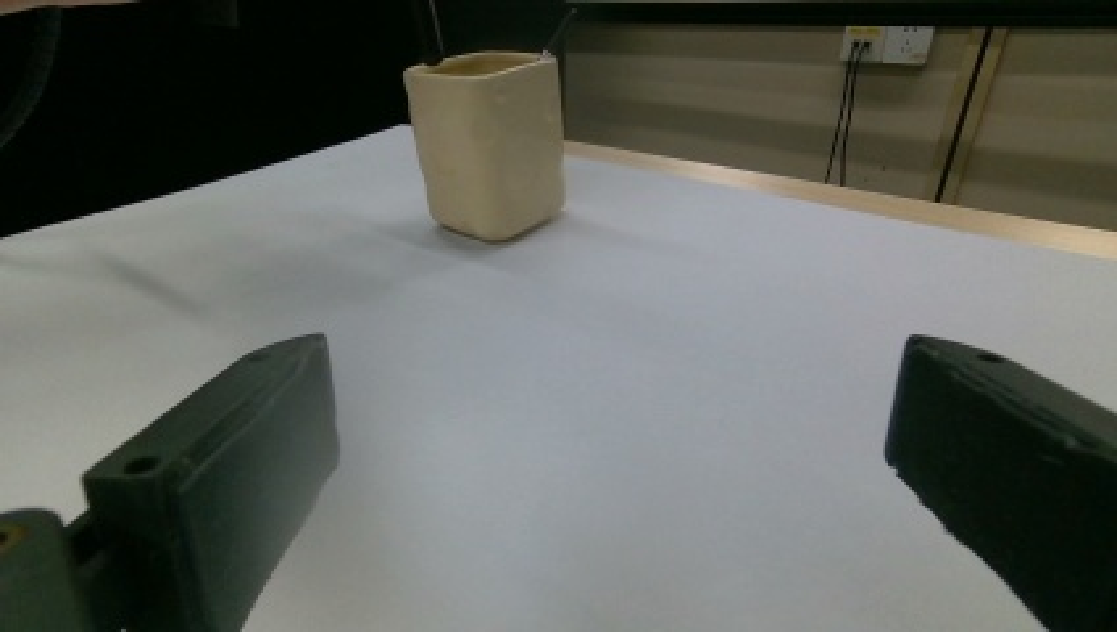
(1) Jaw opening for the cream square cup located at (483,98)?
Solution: roughly 97mm
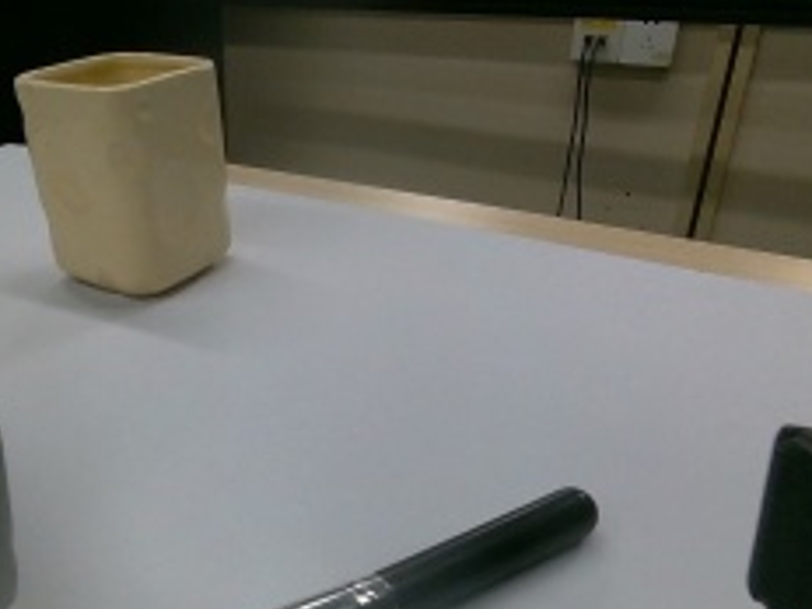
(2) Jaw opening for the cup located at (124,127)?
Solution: roughly 96mm
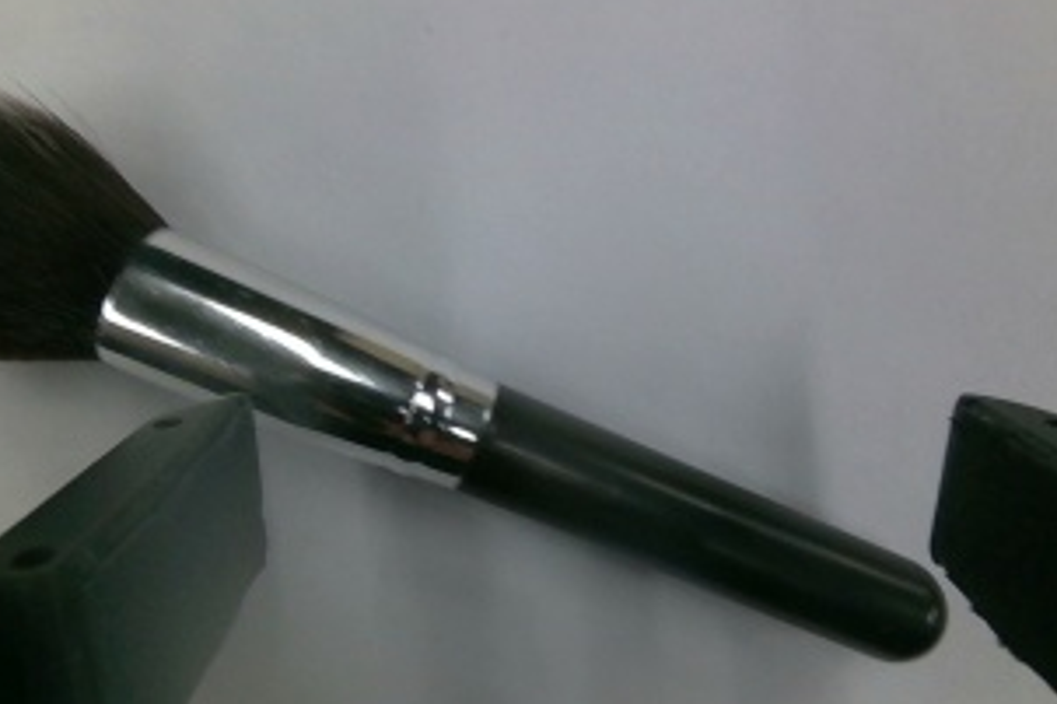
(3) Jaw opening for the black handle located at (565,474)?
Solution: roughly 15mm
